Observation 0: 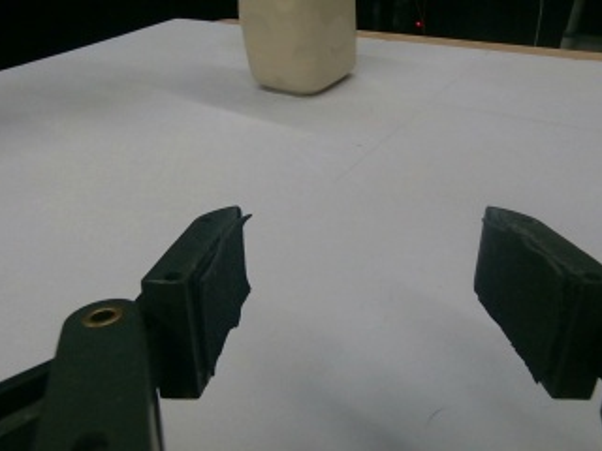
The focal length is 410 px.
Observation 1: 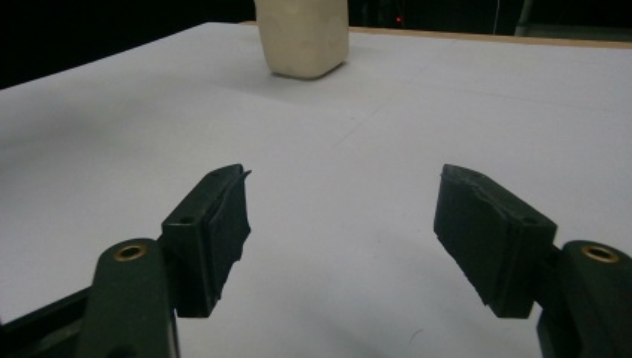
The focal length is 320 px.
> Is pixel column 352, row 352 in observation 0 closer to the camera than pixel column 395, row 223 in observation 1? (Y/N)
Y
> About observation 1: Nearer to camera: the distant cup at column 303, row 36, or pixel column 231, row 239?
Pixel column 231, row 239
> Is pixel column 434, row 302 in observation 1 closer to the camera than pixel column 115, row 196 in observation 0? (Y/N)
Y
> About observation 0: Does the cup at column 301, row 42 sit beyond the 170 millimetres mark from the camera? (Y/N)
Y
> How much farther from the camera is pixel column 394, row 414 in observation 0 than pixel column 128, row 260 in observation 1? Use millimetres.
64 millimetres
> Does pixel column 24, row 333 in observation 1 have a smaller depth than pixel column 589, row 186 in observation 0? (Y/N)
Y
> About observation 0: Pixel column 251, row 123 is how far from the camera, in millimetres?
321 millimetres
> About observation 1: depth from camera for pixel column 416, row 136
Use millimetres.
241 millimetres
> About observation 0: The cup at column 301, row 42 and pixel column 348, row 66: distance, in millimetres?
64 millimetres
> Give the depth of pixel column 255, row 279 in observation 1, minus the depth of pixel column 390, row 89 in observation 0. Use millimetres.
-187 millimetres
